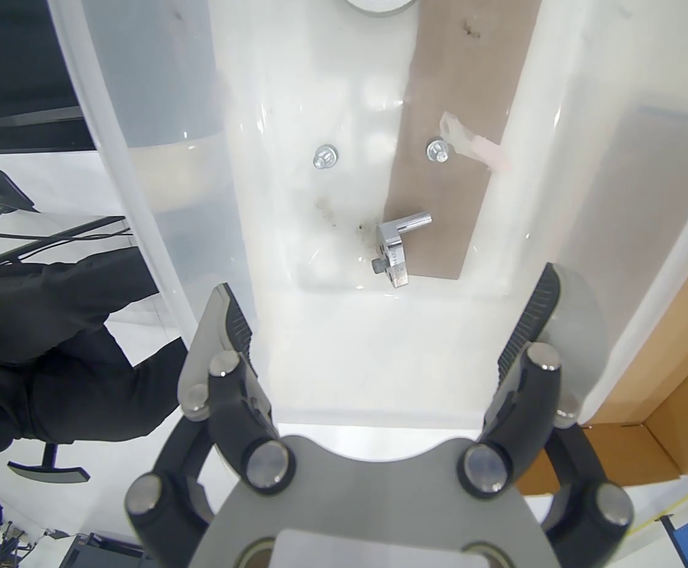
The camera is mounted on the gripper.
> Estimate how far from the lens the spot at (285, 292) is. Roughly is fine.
9 in
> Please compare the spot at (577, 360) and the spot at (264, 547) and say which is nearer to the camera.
The spot at (264, 547)
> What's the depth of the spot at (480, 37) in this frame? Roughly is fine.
5 in
